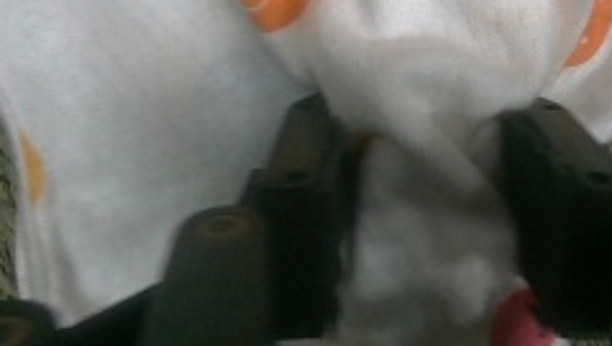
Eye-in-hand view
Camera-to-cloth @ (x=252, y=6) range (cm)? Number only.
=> 8.5
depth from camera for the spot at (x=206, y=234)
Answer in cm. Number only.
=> 7.1
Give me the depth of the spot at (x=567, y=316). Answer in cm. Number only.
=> 7.4
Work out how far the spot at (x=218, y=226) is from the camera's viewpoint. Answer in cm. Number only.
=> 7.2
